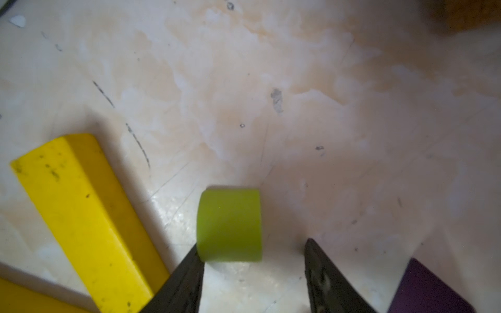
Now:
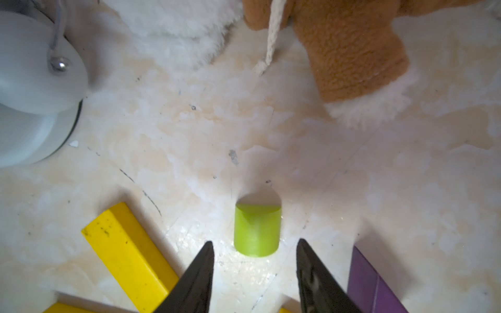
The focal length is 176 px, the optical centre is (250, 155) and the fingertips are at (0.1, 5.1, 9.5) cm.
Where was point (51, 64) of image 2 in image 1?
out of view
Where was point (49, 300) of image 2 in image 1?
out of view
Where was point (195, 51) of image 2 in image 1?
out of view
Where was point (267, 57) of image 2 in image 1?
out of view
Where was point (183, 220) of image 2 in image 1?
[183, 181]
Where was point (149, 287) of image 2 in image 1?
[115, 270]
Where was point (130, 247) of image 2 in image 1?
[93, 205]
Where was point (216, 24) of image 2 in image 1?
out of view
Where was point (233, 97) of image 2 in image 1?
[297, 4]
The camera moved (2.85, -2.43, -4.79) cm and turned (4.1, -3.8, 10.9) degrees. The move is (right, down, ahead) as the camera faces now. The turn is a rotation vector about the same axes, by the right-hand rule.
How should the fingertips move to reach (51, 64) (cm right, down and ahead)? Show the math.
Same point in image 1: out of view, so can't triangulate
Estimated depth ≈ 9.9 cm
Right of the camera ≈ -11.3 cm
Down from the camera ≈ -4.8 cm
Offset = (right, down, depth) - fingertips = (-11.3, -4.8, 9.9) - (0.1, 5.1, 9.5) = (-11.4, -9.9, 0.4) cm
Between the fingers? no
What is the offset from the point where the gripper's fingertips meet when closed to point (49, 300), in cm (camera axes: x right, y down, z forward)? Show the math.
Same point in image 1: out of view, so can't triangulate
Estimated depth ≈ 15.3 cm
Right of the camera ≈ -17.5 cm
Down from the camera ≈ 11.8 cm
Offset = (right, down, depth) - fingertips = (-17.5, 11.8, 15.3) - (0.1, 5.1, 9.5) = (-17.6, 6.7, 5.8) cm
Between the fingers? no
